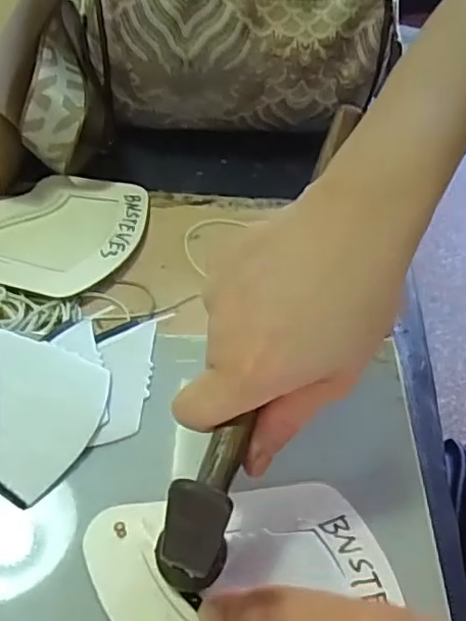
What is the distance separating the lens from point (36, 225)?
1.370 feet

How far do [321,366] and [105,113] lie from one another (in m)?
0.351

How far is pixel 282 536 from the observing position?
10.53 inches

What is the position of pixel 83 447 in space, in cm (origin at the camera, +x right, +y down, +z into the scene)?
(-7.2, 6.7, 29.3)

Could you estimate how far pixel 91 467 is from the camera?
28.7cm

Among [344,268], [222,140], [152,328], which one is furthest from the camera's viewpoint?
[222,140]

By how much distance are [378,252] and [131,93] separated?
12.49 inches

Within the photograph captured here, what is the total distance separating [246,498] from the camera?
0.905 feet

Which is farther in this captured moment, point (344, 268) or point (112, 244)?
point (112, 244)

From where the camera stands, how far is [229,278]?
25.1 centimetres

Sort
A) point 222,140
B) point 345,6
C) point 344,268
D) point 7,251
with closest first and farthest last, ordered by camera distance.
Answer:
point 344,268 < point 7,251 < point 345,6 < point 222,140

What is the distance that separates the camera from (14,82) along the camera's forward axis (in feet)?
1.478

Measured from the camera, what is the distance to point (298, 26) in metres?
0.452

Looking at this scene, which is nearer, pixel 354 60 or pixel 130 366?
pixel 130 366

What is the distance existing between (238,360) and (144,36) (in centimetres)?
31.4

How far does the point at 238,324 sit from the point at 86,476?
4.55 inches

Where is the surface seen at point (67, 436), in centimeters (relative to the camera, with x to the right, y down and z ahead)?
(-8.0, 6.2, 29.5)

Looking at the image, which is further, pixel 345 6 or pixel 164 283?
pixel 345 6

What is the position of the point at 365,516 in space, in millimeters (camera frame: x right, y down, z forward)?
(62, 96, 275)

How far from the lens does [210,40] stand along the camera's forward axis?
1.474 ft

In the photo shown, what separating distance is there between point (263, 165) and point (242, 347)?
0.329 metres

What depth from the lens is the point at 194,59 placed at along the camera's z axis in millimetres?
455

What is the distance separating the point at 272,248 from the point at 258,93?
0.891 ft
